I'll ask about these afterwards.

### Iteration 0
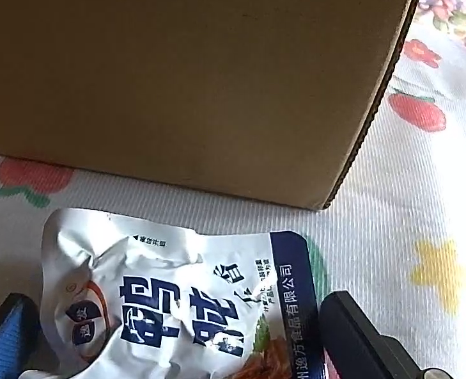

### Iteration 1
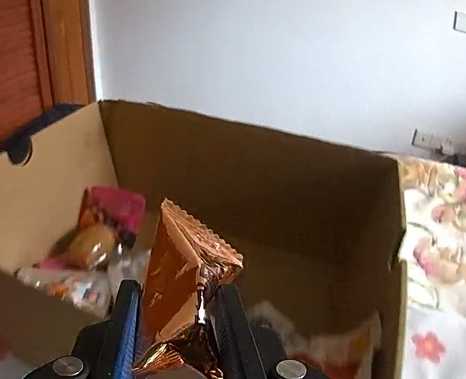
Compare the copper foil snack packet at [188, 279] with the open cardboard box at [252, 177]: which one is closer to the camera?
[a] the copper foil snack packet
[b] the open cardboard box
[a] the copper foil snack packet
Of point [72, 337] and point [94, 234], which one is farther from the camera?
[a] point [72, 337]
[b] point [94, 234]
[b] point [94, 234]
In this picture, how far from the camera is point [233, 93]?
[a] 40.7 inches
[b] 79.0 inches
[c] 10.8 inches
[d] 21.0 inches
[b] 79.0 inches
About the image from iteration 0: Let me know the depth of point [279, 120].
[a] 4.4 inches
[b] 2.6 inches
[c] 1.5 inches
[a] 4.4 inches
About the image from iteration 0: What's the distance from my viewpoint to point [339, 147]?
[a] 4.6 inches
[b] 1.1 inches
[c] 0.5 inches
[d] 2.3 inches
[a] 4.6 inches
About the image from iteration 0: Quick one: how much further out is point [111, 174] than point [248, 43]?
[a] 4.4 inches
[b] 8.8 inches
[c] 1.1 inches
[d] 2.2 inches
[d] 2.2 inches
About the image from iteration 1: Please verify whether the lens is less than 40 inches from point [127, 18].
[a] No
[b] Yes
[a] No
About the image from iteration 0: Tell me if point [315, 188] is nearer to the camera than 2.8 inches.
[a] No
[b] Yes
[a] No
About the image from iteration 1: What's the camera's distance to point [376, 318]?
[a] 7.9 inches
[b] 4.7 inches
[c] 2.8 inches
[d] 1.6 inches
[a] 7.9 inches
